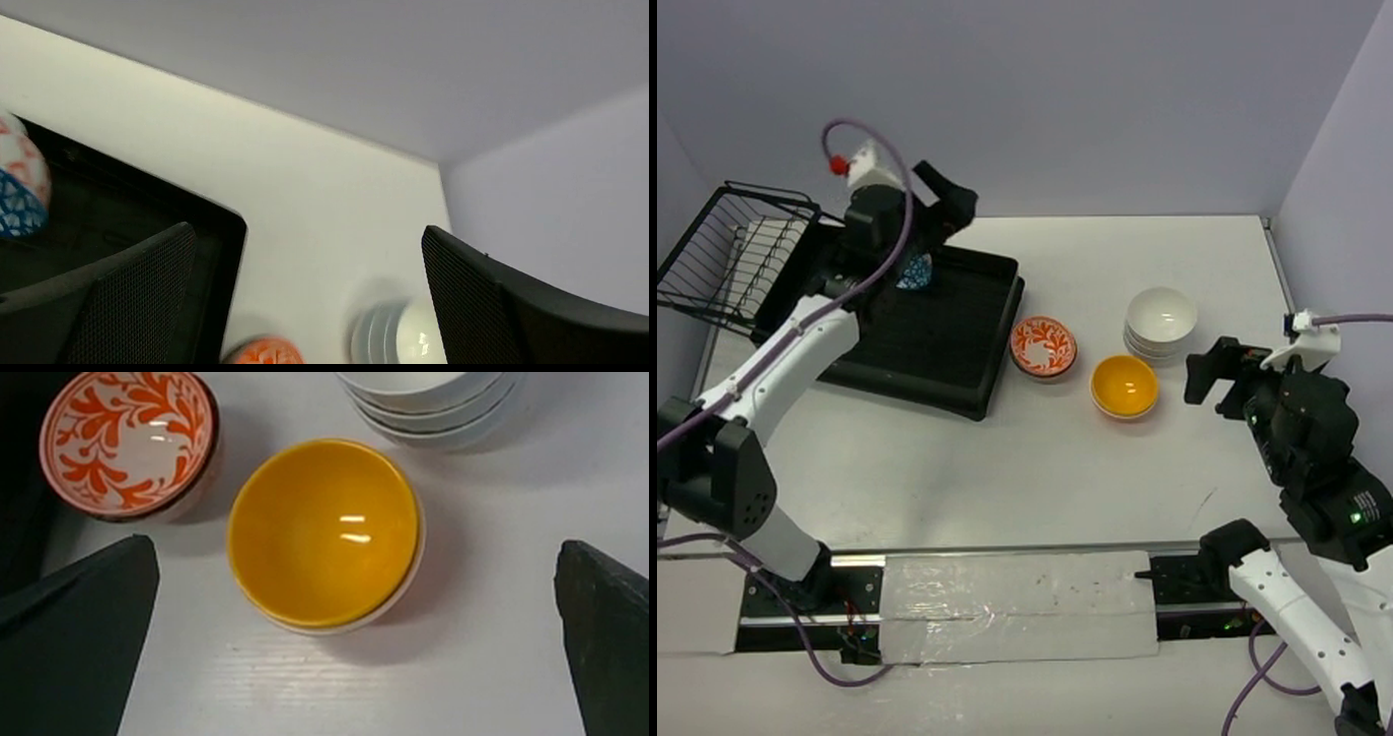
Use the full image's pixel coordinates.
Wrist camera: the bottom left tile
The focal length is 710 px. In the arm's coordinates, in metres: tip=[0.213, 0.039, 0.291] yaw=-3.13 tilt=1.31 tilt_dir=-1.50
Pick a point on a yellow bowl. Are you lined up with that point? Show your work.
Yellow bowl: at (323, 530)
Spot straight below the gripper: (494, 702)
Error right in the image ≈ -0.095 m
Error up in the image ≈ 0.100 m
Image right, in the arm's axes = (cos(yaw), sin(yaw)) = (cos(-3.13), sin(-3.13)) = (-1.000, -0.012)
Image up, in the arm's axes = (-sin(yaw), cos(yaw)) = (0.012, -1.000)
Move = error right × image right + error up × image up = -0.095 × (-1.000, -0.012) + 0.100 × (0.012, -1.000) = (0.096, -0.099) m
Target = tip + move = (0.213, 0.039) + (0.096, -0.099) = (0.309, -0.060) m
Distance to move = √(0.096² + (-0.099)²) = 0.138 m
Lined up (within 0.02 m)? 0.138 ≥ 0.02, so no
